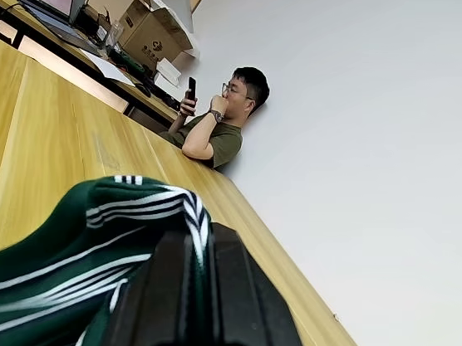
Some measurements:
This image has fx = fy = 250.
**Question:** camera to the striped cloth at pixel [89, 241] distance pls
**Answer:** 9.8 centimetres

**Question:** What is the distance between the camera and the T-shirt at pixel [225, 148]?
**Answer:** 108.8 centimetres

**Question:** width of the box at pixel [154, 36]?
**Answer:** 31.3 centimetres

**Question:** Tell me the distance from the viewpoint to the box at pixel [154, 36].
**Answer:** 141.7 centimetres

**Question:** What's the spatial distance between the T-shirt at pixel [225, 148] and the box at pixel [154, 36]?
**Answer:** 86.1 centimetres

